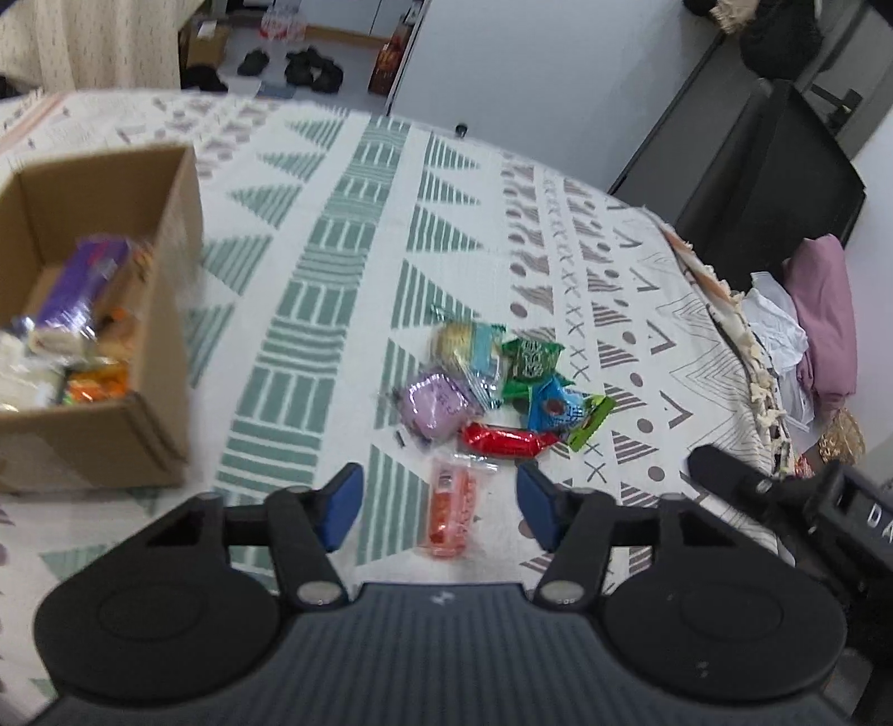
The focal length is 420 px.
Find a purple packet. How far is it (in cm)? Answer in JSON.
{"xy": [435, 404], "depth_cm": 25.2}
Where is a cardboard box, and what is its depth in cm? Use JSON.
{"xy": [140, 195], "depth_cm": 21.6}
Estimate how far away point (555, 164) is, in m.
1.447
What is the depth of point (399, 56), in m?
1.370
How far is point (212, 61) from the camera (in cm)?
127.1
